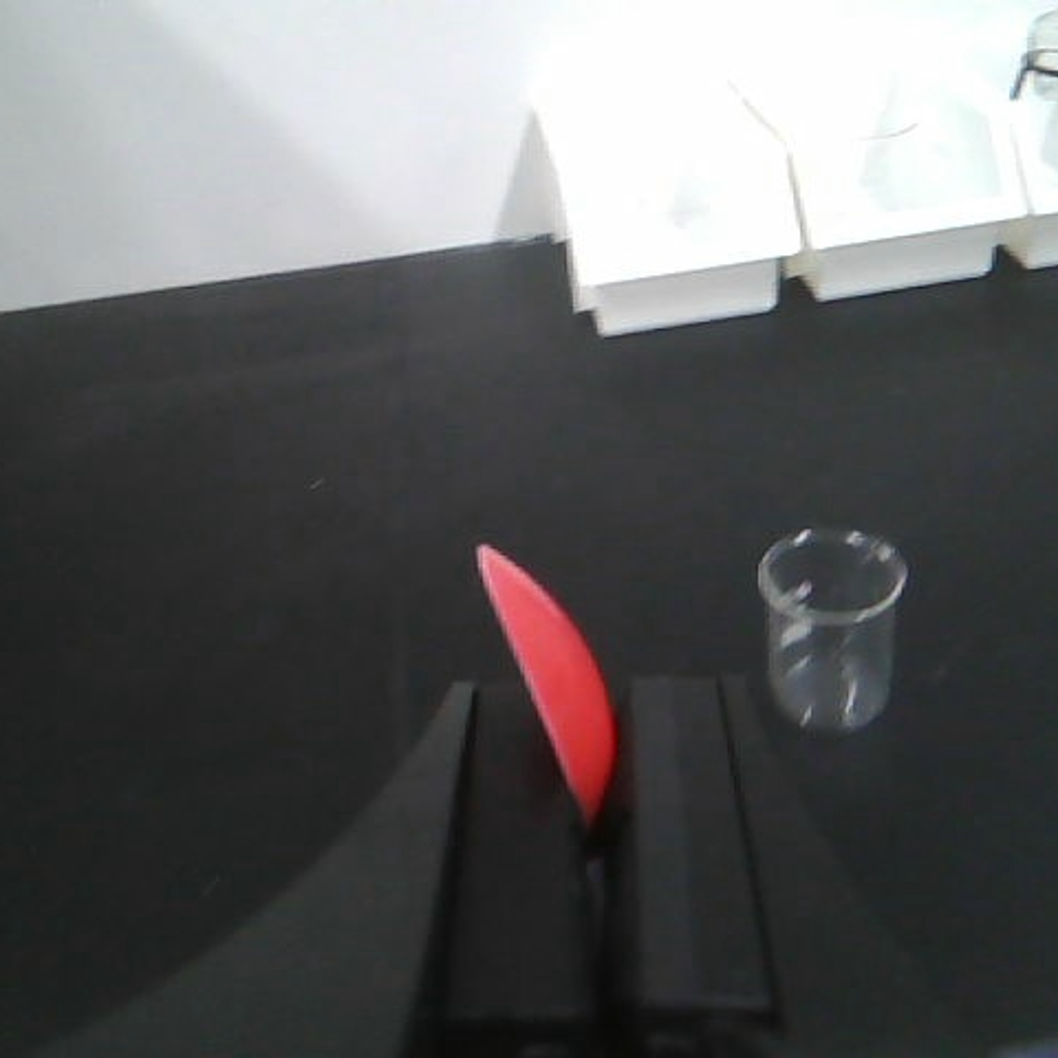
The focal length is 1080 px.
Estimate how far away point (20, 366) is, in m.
0.82
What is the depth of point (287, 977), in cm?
7.1
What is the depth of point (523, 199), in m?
0.92
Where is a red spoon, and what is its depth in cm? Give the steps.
Location: (556, 660)
Opposite edges: (515, 564), (607, 784)
Size in pixels = sqrt((607 - 515)^2 + (784 - 564)^2) = 238 px
Physical size: about 2.5 cm
Distance from the camera = focal length * physical size / size in pixels = 1080 * 2.5 / 238 = 11.3 cm
